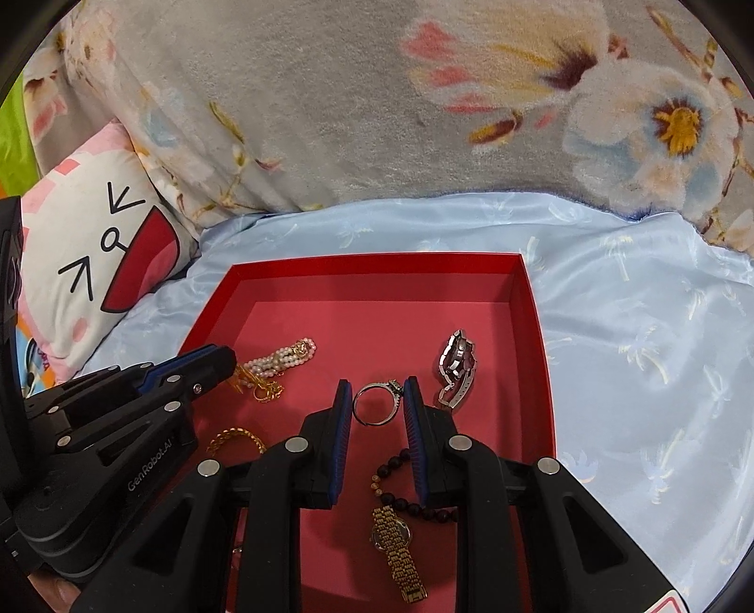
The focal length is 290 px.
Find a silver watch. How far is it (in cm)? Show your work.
Pixel: (456, 366)
Edge pixels: (437, 366), (474, 375)
Apparent span = sqrt((474 - 437)^2 + (375 - 366)^2) = 38 px
Real span ≈ 2.4 cm
Depth = focal length * real span / apparent span = 290 * 2.4 / 38 = 18.3 cm
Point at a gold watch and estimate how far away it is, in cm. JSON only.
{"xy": [398, 552], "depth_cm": 11.5}
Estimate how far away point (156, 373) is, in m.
0.111
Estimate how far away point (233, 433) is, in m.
0.180
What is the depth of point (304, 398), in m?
0.196
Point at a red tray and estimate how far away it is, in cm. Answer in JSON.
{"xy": [377, 264], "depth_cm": 21.5}
